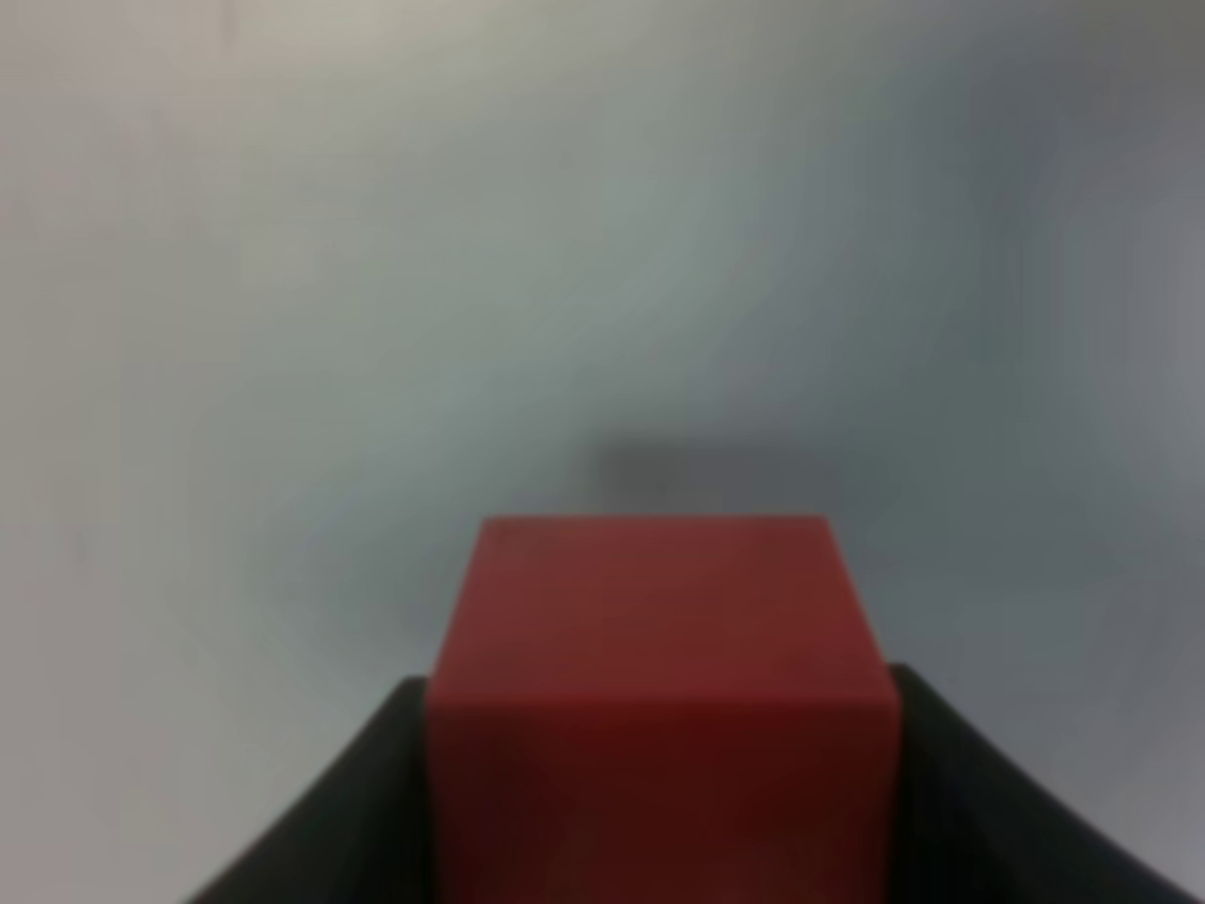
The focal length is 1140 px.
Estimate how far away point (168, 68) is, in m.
0.141
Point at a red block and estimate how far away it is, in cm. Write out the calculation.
Pixel: (663, 707)
Edge pixels: (428, 710), (897, 710)
Size in the image = 897 - 428 = 469 px
Real size ≈ 4.4 cm
Distance = focal length × real size / size in the image = 1140 × 4.4 / 469 = 10.7 cm
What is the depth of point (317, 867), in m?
0.095
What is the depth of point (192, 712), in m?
0.177
